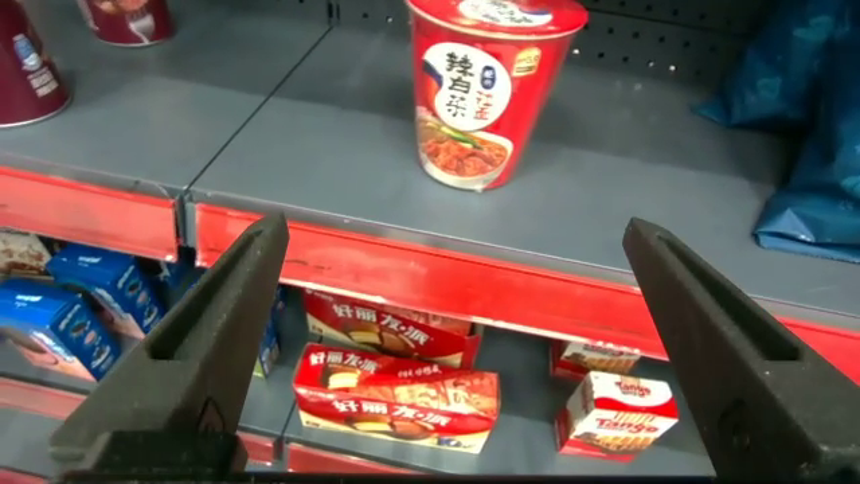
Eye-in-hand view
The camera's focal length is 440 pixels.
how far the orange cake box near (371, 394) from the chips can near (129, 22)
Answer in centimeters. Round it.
They're about 45 cm apart.

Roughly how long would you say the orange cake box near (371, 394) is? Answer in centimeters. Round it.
I make the orange cake box near (371, 394) about 25 cm.

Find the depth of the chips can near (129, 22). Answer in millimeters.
About 382 mm.

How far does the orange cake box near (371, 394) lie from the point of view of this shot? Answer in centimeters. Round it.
Close to 54 cm.

